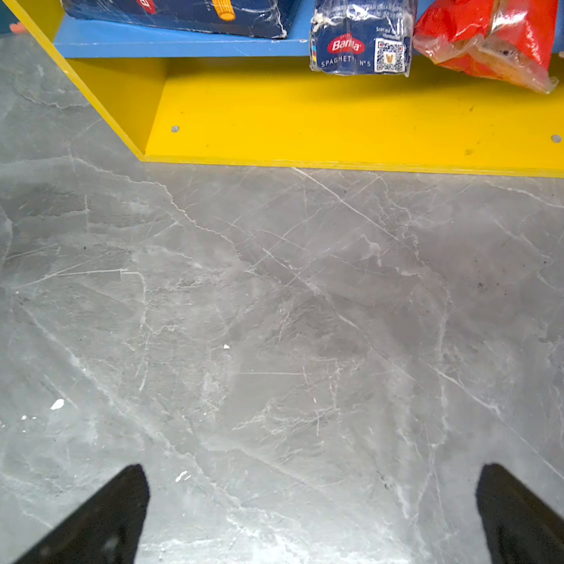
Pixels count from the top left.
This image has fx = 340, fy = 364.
Depth-wise, along the approach, the red-ended bag located at (486, 38) lies in front of the fingers by 15.8 cm.
To bring the fingertips to the narrow dark blue Barilla carton located at (359, 30), the gripper must move 3.2 cm right, 12.6 cm up and 17.9 cm forward.
Laterally, the red-ended bag located at (486, 38) lies away from the gripper tips by 9.8 cm right.
